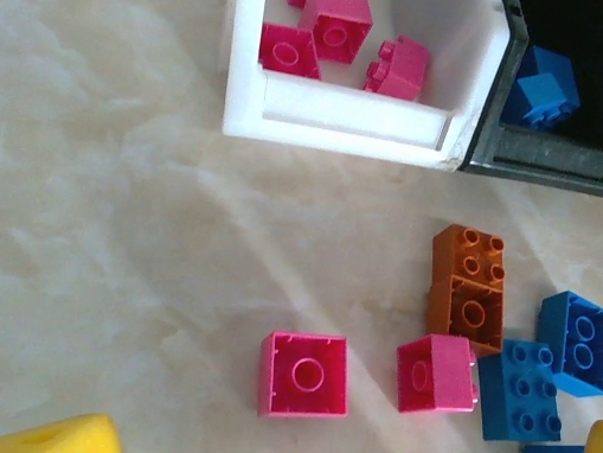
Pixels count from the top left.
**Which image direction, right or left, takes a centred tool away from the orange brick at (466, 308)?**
Left

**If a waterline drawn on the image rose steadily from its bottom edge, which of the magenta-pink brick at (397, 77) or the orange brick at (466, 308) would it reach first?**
The orange brick

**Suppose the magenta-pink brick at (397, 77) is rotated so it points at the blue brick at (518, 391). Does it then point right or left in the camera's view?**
Right

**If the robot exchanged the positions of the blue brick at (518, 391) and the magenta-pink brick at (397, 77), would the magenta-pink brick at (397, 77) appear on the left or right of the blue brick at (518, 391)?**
Right

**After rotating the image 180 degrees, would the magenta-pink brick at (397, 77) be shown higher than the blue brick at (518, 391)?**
No

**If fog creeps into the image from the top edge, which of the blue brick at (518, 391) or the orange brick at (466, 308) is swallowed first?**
The orange brick

